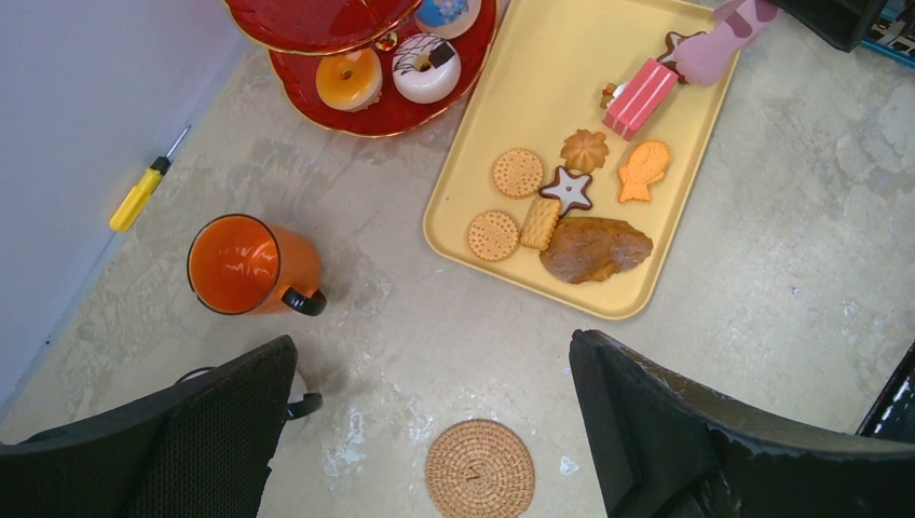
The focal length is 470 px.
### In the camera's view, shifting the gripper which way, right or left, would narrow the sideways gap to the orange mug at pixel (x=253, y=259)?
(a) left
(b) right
(a)

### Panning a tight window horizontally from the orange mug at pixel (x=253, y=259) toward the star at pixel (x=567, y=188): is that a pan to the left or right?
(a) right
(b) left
(a)

